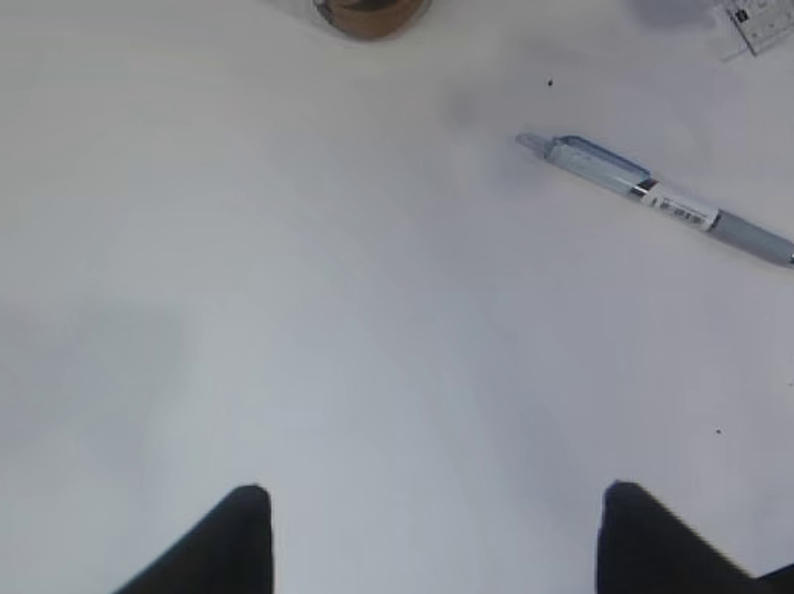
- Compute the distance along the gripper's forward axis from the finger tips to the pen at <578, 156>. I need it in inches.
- Still 10 inches.
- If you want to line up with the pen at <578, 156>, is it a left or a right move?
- Right.
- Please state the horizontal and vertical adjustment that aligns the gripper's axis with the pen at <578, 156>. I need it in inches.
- It's 3 inches to the right and 1 inch up in the gripper's frame.
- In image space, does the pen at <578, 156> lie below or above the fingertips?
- The pen at <578, 156> appears above the fingertips in the image.
